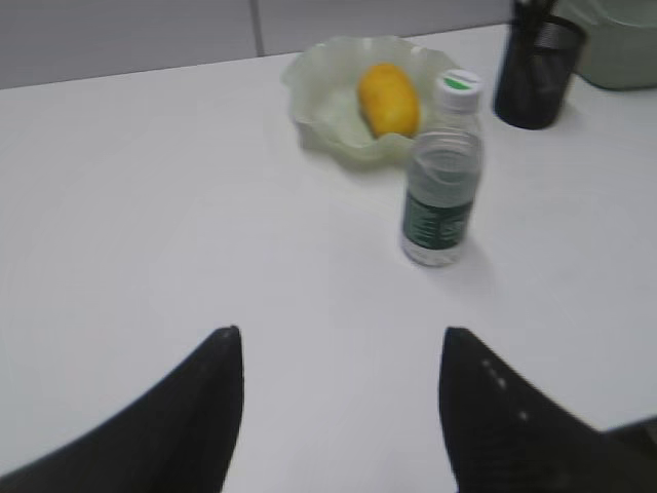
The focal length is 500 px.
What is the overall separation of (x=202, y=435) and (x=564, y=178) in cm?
51.9

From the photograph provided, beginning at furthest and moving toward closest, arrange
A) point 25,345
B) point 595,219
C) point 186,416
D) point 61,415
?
point 595,219
point 25,345
point 61,415
point 186,416

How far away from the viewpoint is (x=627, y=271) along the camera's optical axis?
0.44 metres

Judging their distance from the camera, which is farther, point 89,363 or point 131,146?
point 131,146

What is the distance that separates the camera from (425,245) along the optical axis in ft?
1.38

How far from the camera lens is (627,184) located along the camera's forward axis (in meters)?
0.52

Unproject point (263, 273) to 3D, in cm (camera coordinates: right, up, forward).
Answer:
(-5.6, -3.9, 43.4)

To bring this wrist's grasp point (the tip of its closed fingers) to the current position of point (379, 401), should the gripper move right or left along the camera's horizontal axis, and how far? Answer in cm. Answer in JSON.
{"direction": "right", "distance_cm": 3.3}

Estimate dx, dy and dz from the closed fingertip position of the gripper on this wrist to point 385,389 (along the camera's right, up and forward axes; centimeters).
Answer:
(3.8, -8.1, 24.4)

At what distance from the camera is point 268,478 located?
322 mm

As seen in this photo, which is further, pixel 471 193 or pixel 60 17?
pixel 60 17

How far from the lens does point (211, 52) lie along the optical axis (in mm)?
673

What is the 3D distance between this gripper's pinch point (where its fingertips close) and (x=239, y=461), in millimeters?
246

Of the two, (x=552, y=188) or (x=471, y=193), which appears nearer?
(x=471, y=193)

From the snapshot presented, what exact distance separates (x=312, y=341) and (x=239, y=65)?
0.43 meters

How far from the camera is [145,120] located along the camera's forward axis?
58.7 centimetres

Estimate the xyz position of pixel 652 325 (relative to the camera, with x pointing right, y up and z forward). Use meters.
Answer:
(0.258, -0.077, 0.405)

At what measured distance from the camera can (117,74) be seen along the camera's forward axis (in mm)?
658

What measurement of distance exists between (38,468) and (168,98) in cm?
60.6

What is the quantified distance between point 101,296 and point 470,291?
30.6 cm

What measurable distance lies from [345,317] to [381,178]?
17.6cm

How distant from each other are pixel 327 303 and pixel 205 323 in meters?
0.10

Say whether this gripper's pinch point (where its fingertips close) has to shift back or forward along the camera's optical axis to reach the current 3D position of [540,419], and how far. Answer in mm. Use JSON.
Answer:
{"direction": "back", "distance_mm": 41}

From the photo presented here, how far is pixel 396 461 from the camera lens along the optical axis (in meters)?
0.33

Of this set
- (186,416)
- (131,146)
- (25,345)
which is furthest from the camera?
(131,146)

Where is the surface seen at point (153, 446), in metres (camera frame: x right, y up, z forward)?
(-0.025, -0.031, 0.071)

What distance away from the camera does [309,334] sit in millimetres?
394
